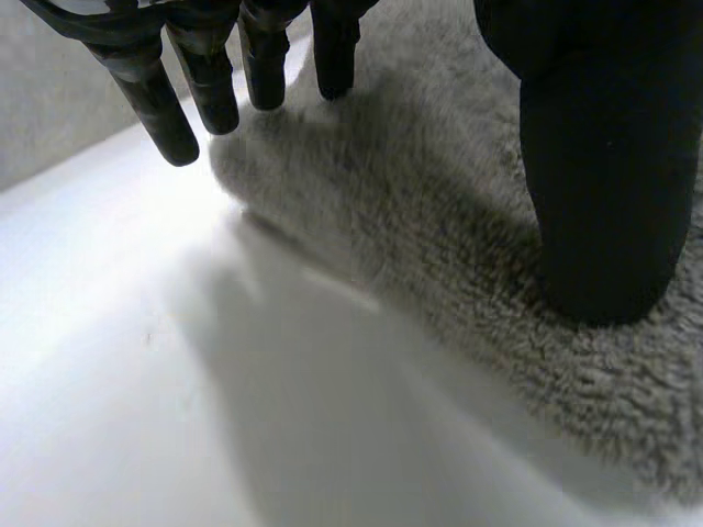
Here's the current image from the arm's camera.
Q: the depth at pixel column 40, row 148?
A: Estimated at 538 millimeters.
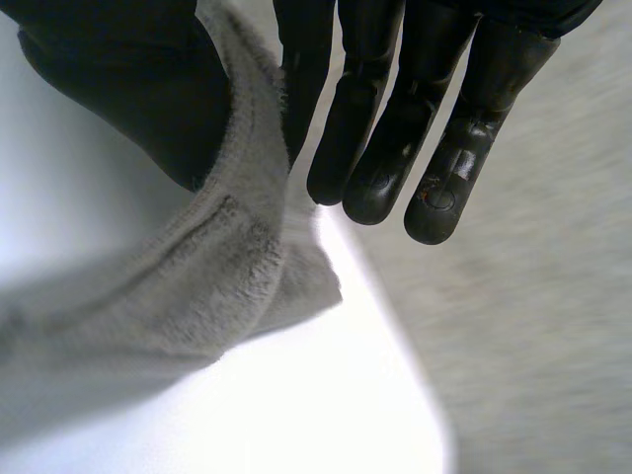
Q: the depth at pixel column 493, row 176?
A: Estimated at 567 millimeters.
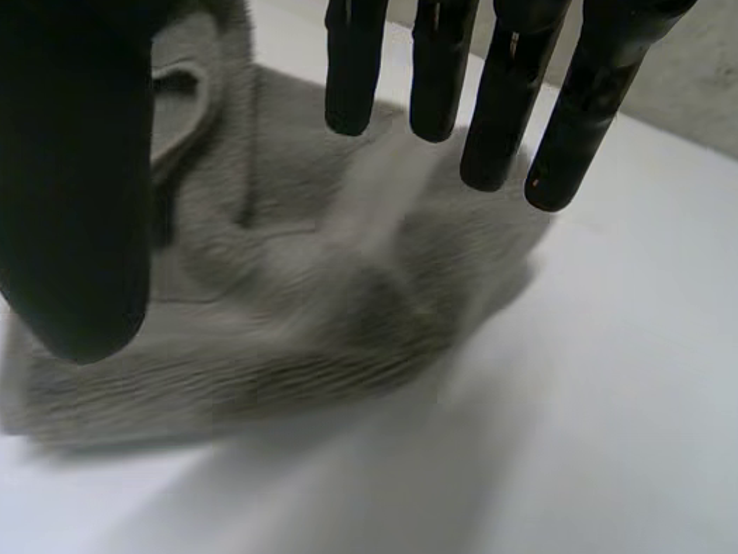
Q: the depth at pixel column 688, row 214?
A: Estimated at 492 millimeters.
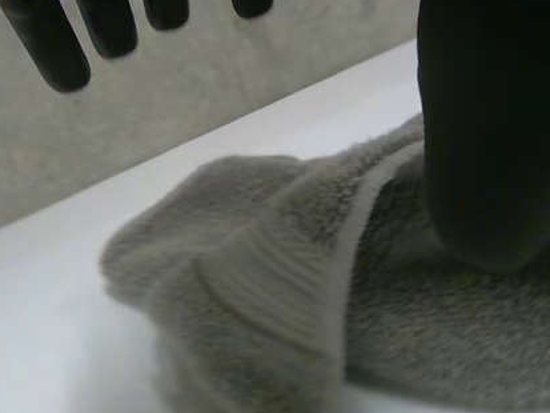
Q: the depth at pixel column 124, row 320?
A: Estimated at 381 millimeters.
